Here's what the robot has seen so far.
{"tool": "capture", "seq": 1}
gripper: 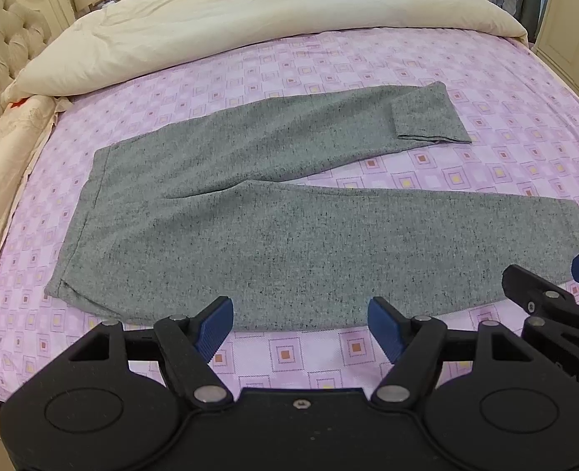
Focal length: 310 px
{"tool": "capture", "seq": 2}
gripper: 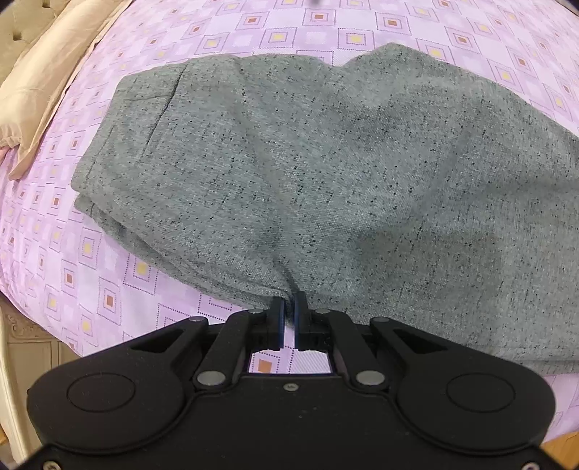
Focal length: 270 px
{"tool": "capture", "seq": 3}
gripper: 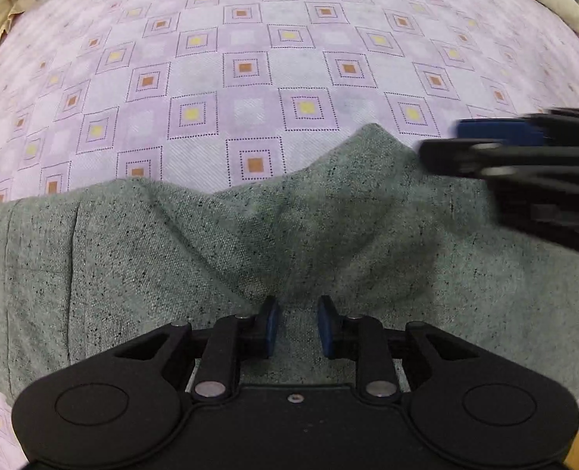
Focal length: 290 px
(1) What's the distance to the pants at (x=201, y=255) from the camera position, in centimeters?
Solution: Around 14.6 cm.
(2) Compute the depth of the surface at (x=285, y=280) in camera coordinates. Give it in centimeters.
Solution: Around 14.7 cm.
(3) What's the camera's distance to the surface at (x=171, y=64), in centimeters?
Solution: Around 19.3 cm.
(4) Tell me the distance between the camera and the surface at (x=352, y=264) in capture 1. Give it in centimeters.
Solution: Around 35.6 cm.
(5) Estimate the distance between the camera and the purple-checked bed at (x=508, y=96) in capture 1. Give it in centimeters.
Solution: Around 49.5 cm.
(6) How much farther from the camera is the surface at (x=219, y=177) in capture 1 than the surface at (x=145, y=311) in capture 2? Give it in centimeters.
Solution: 20.3 cm.
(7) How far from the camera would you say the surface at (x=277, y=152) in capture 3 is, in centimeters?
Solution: Around 17.8 cm.
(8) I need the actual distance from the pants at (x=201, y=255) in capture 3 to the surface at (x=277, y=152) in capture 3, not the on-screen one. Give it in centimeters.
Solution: Around 8.0 cm.
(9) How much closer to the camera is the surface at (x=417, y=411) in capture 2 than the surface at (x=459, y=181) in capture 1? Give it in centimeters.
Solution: 35.7 cm.
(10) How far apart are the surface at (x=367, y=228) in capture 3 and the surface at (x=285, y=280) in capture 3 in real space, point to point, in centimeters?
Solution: Around 5.2 cm.
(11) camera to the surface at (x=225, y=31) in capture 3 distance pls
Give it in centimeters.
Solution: Around 20.4 cm.
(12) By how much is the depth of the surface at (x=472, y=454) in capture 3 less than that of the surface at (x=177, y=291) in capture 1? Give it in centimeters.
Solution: 32.9 cm.
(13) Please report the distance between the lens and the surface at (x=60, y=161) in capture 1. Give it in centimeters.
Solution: Around 57.7 cm.
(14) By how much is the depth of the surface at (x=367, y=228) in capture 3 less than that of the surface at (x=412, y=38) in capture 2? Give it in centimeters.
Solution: 5.4 cm.
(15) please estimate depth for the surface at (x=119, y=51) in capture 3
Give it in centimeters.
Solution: Around 19.6 cm.
